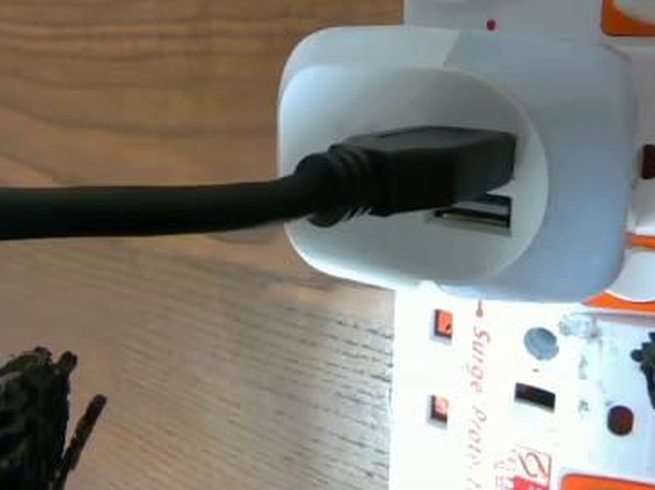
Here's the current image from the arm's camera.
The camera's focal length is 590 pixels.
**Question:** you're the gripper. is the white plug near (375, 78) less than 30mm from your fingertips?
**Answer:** no

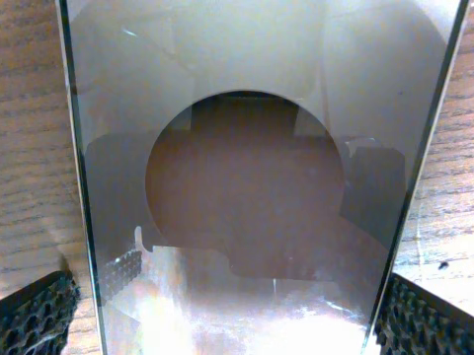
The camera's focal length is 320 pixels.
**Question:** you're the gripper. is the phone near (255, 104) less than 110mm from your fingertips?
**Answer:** yes

